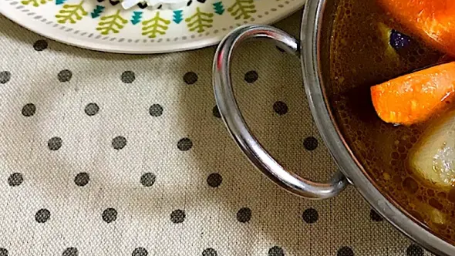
Q: Determine whether pixel x=446, y=190 is positioned farther from the camera than pixel x=93, y=89.
A. No
B. Yes
A: A. No
Q: Please report the distance between the lens and the pot handle near x=238, y=119.
A. 35.1 cm
B. 55.0 cm
A: A. 35.1 cm
Q: Find the distance between pixel x=275, y=135 and the camera.
A. 4.5 cm
B. 40.3 cm
C. 19.5 cm
D. 9.4 cm
A: B. 40.3 cm
Q: From where this photo was taken, how far away is pixel x=394, y=11?
A. 27.6 cm
B. 38.9 cm
C. 54.9 cm
D. 19.6 cm
A: B. 38.9 cm
